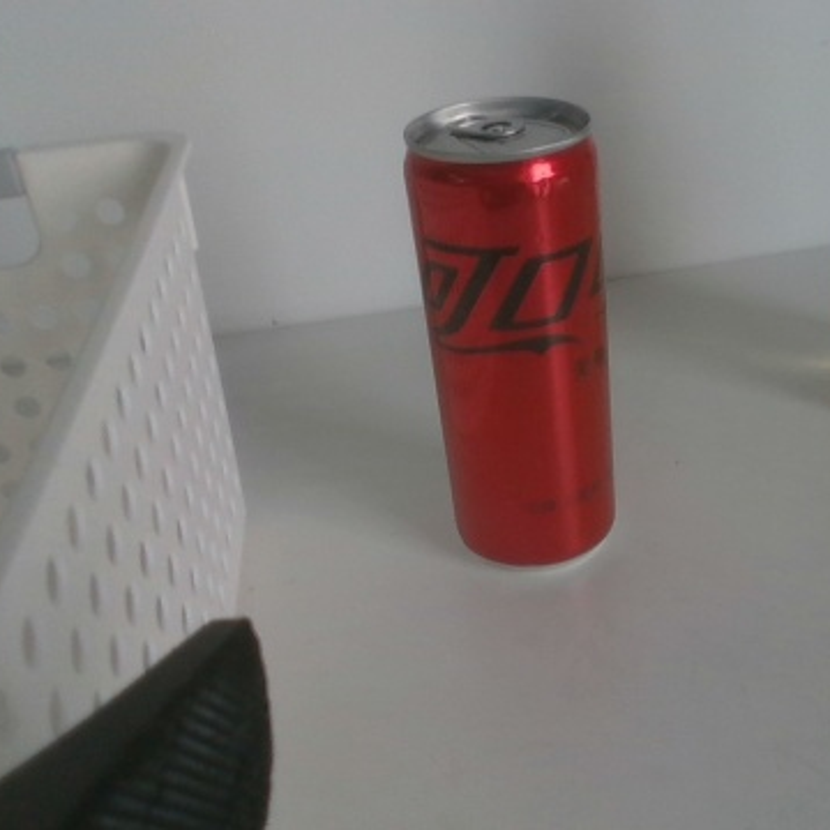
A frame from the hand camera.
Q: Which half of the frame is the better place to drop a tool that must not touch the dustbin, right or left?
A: Right
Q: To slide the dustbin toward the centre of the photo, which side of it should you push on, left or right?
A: Left
